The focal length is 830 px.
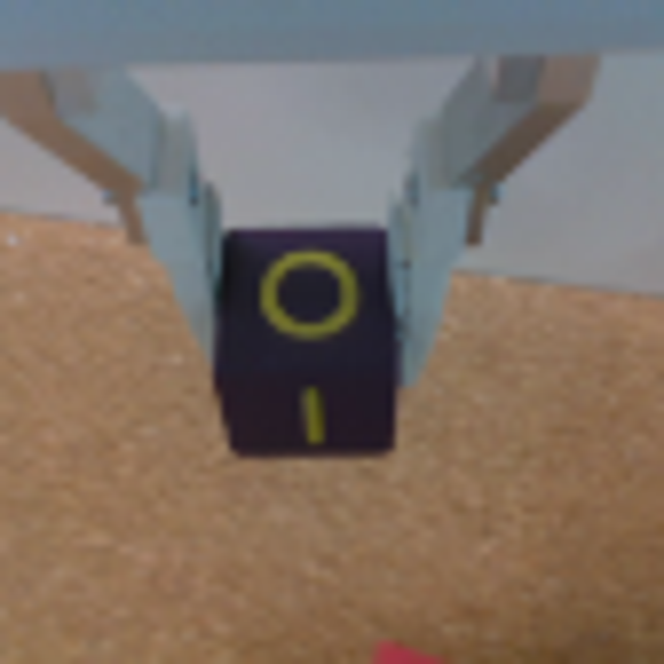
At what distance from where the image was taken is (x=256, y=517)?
361 mm

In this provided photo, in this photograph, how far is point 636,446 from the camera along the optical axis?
39.5cm

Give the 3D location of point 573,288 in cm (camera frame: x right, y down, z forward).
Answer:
(13.0, -2.5, 46.4)

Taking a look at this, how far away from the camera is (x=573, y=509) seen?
37.0 centimetres

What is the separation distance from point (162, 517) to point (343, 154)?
0.687ft

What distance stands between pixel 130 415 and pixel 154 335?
0.049 meters

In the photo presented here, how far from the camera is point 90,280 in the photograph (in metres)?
0.448

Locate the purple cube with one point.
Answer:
[304, 351]

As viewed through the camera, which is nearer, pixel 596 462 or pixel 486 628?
pixel 486 628

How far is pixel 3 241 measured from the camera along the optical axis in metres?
0.463

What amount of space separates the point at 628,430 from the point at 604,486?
0.036 m

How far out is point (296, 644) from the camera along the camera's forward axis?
32.6 cm

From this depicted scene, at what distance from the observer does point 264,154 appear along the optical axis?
1.476 feet

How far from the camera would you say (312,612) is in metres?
0.334

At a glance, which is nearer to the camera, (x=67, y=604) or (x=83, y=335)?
(x=67, y=604)

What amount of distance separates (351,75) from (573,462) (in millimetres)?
217

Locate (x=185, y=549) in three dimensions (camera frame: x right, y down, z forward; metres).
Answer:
(-0.065, 0.091, 0.350)

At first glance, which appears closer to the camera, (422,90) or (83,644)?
(83,644)
